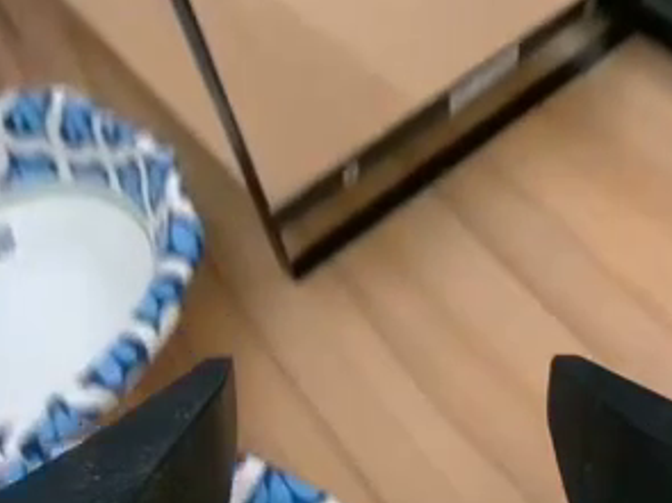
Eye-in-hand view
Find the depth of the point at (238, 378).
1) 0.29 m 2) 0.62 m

1

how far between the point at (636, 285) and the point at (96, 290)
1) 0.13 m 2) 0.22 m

2

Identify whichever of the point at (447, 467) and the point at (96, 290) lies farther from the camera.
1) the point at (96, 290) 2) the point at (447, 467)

1

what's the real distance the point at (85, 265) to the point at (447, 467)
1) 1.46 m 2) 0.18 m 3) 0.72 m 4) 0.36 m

2

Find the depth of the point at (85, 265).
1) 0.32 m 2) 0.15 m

1

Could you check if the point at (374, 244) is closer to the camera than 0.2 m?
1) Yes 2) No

2

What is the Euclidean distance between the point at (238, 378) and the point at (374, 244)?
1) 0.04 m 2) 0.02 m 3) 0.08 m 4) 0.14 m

3

